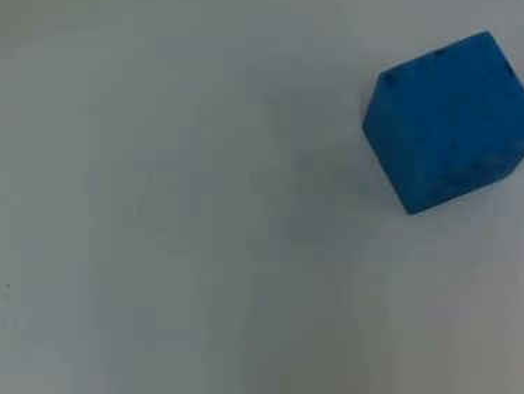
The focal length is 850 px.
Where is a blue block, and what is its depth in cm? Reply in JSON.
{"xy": [453, 121], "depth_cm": 34.6}
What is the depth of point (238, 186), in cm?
40.1
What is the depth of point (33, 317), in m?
0.391
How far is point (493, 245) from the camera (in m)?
0.382
